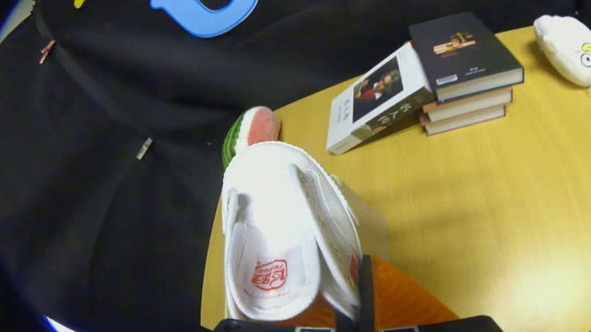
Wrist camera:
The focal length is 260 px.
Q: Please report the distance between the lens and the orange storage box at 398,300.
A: 9.2 cm
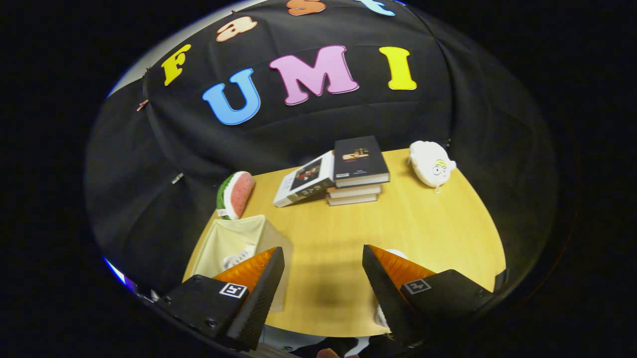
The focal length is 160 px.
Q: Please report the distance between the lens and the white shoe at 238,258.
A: 39.1 cm
